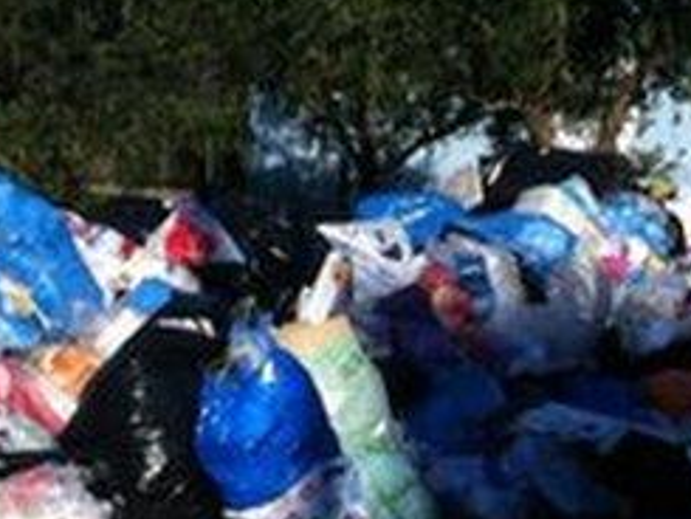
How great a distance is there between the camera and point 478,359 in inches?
586

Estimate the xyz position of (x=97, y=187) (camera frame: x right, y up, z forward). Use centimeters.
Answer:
(-153, 44, 2064)

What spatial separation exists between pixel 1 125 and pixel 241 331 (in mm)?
8223

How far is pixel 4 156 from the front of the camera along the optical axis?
19774 mm

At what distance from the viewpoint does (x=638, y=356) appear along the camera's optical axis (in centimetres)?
1581

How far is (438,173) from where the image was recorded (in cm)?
3227

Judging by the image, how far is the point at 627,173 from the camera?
19384 mm

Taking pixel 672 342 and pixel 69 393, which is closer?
pixel 69 393

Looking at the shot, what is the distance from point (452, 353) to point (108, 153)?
5.97 metres

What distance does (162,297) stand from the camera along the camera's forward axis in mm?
12047

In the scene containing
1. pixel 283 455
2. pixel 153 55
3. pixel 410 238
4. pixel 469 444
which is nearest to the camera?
pixel 283 455

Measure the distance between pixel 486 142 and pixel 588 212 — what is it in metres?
11.3

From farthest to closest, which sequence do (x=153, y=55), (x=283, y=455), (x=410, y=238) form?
1. (x=153, y=55)
2. (x=410, y=238)
3. (x=283, y=455)

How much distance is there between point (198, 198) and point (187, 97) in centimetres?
521

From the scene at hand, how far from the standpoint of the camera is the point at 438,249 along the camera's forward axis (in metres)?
15.9

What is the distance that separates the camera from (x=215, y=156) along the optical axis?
73.4 ft

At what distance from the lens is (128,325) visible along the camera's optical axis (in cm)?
1169

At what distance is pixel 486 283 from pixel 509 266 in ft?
0.95

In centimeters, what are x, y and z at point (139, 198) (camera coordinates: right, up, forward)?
(-94, 28, 1533)

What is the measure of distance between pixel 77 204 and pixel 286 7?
12.6 feet

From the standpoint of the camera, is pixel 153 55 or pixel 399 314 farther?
pixel 153 55

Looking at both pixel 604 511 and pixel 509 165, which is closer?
pixel 604 511

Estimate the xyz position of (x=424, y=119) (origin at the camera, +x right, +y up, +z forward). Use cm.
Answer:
(59, 105, 2514)
